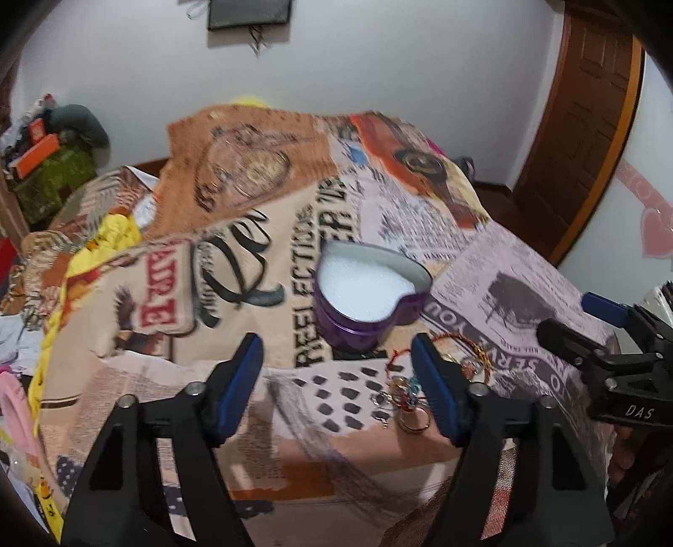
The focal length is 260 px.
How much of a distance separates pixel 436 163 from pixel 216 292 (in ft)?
2.12

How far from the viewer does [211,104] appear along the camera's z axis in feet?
3.36

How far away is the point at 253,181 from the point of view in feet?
1.60

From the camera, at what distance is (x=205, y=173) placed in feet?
1.51

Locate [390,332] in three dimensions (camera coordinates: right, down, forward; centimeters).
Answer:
(4.0, 4.7, 19.1)

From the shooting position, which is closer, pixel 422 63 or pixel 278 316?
pixel 278 316

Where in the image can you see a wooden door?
(589, 126)

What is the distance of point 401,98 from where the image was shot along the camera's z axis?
122.7cm

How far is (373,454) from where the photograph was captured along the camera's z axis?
0.12 metres

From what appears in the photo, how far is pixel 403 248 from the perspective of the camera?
285 millimetres

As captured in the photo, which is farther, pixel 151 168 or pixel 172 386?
pixel 151 168

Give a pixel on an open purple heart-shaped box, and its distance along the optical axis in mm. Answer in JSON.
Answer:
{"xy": [369, 294], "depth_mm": 194}

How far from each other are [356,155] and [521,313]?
498mm

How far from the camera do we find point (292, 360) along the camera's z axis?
18.0cm

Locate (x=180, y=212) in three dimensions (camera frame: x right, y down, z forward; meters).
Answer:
(-0.320, -0.120, 0.448)

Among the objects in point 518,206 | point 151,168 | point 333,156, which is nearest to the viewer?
point 333,156

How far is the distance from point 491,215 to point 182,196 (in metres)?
1.86

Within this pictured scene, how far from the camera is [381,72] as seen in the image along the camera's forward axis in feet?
3.58

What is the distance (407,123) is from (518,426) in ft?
2.82
